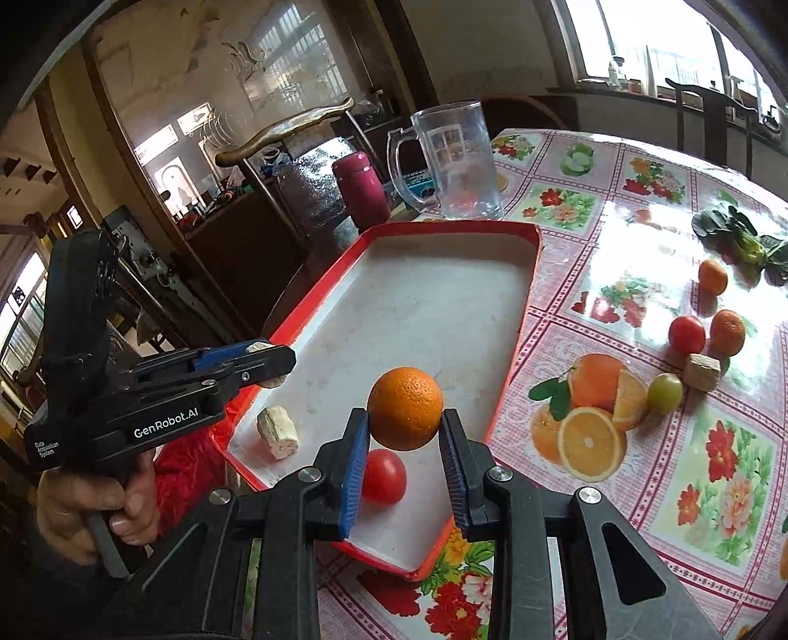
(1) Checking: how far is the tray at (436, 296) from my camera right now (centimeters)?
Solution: roughly 27.6 cm
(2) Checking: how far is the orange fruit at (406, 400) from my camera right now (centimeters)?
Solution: roughly 10.9 cm
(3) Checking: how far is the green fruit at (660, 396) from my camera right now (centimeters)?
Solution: roughly 13.1 cm
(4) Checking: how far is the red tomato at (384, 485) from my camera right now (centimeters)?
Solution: roughly 15.0 cm
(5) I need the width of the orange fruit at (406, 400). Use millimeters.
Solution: roughly 29 mm
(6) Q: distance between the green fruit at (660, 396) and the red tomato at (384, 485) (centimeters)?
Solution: roughly 17.2 cm
